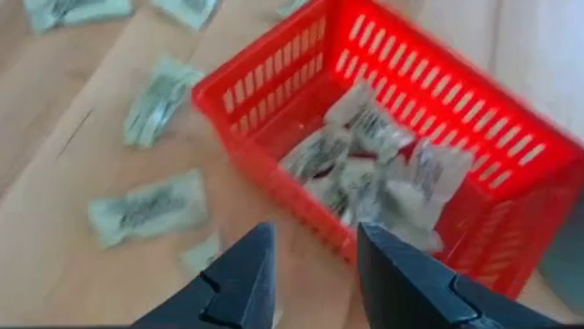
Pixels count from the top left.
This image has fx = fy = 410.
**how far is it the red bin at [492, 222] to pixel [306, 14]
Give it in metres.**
0.142m.

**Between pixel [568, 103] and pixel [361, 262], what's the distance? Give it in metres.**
0.251m.

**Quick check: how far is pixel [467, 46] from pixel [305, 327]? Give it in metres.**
0.219m.

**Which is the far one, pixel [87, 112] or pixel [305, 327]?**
Pixel [87, 112].

